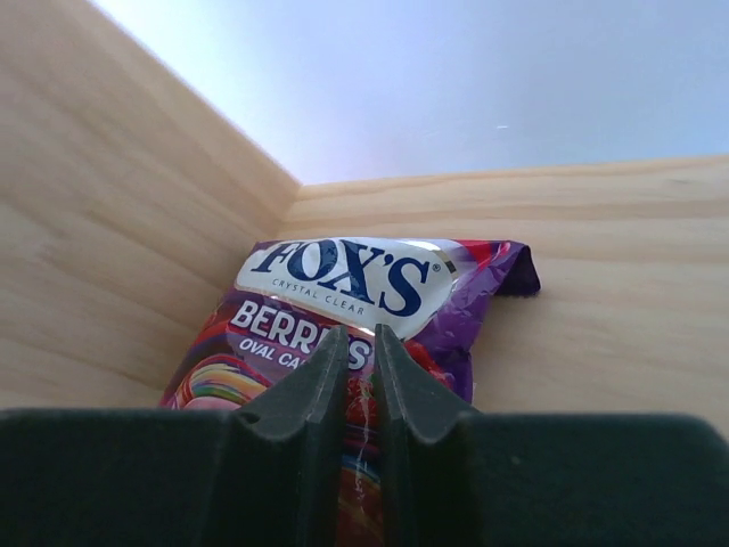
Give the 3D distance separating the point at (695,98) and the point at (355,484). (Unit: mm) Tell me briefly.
Just about 262 millimetres.
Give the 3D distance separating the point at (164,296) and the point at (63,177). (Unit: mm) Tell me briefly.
Just about 59 millimetres.
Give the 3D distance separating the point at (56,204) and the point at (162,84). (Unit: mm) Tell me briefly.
Just about 64 millimetres.
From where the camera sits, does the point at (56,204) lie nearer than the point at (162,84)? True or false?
True.
